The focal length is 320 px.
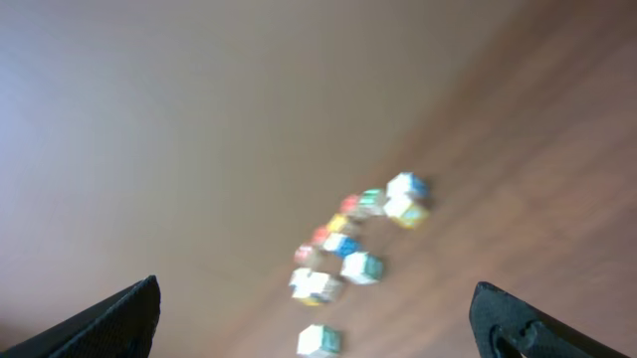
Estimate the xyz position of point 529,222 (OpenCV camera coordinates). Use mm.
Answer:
(181, 38, 272)

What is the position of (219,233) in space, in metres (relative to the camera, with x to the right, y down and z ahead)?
(-0.213, 0.122, 0.715)

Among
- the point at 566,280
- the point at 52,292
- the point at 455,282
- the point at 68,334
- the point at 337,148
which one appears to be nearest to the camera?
the point at 68,334

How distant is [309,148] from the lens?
624mm

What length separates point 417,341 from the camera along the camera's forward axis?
296mm

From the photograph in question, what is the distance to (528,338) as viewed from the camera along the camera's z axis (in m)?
0.07

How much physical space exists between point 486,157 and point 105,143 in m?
0.65

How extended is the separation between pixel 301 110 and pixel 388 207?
26.3 cm

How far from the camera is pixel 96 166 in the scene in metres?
0.64

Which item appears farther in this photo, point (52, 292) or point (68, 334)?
point (52, 292)

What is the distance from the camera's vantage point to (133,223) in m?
0.70

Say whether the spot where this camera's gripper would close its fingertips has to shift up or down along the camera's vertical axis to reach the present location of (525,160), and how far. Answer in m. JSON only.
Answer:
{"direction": "up", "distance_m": 0.052}

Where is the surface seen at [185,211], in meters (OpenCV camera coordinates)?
(-0.278, 0.072, 0.690)

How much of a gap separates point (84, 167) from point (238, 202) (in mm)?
311

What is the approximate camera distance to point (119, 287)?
792mm

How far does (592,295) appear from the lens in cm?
20.3

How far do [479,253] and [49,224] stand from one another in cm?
84.0

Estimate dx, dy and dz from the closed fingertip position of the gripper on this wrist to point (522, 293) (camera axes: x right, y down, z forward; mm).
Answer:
(156, 53, 146)

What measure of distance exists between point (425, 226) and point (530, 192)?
0.12m

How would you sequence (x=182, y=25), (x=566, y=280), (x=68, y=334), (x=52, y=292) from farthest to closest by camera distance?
(x=52, y=292) → (x=182, y=25) → (x=566, y=280) → (x=68, y=334)

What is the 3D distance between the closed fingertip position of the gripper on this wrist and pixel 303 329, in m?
0.43

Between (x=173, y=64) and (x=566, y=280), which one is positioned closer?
(x=566, y=280)

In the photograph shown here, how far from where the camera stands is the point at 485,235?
0.994ft

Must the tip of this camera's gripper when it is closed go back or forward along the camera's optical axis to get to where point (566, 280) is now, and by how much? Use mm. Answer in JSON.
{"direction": "forward", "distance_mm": 126}

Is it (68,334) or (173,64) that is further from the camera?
(173,64)

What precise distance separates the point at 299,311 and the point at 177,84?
0.44 m

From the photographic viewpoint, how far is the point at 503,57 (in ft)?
1.51
